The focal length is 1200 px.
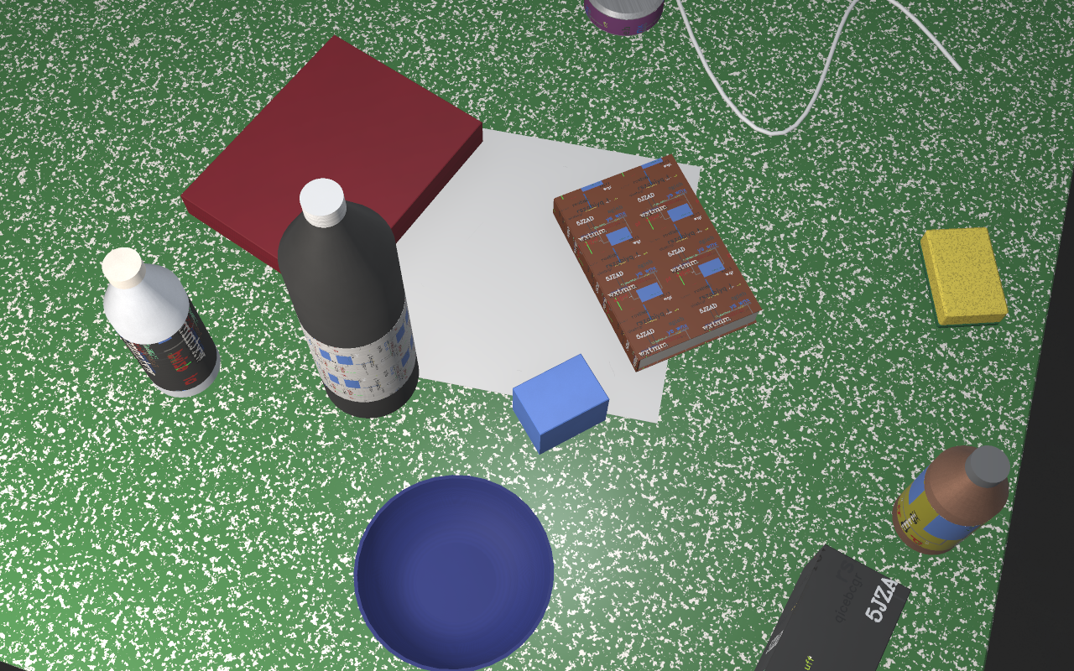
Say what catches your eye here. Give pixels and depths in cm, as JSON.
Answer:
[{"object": "bottle", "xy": [159, 324], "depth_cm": 96.9}, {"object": "box", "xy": [340, 141], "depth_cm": 117.0}]

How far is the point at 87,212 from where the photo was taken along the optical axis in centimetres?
117.3

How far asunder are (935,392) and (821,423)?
0.11 m

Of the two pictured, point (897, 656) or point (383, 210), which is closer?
point (897, 656)

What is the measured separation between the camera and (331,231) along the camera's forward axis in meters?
0.84

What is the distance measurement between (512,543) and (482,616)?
0.07 meters

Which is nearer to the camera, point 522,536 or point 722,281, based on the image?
point 522,536

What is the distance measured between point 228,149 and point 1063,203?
0.82m

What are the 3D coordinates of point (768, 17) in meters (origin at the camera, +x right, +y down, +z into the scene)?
(0.247, -0.340, 1.286)

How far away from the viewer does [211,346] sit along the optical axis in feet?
3.53

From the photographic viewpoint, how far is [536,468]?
42.16 inches

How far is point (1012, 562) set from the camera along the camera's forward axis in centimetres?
175.8

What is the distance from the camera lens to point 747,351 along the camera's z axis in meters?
1.12

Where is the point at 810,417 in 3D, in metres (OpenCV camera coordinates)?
(0.249, 0.074, 1.095)

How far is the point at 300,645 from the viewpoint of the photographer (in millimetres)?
1003

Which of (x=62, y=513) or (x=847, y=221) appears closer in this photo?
(x=62, y=513)

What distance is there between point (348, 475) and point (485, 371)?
0.512ft

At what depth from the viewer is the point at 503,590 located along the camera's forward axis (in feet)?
3.35
